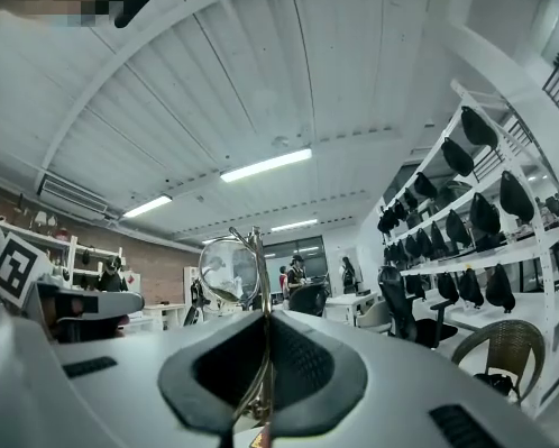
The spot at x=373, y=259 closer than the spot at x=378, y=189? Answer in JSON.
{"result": false}

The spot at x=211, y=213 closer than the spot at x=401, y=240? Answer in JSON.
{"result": false}

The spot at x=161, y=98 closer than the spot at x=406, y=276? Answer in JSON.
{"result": true}

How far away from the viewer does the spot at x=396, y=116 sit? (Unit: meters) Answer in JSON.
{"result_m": 1.80}

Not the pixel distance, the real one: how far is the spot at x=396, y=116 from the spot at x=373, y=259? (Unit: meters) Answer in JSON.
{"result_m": 3.70}

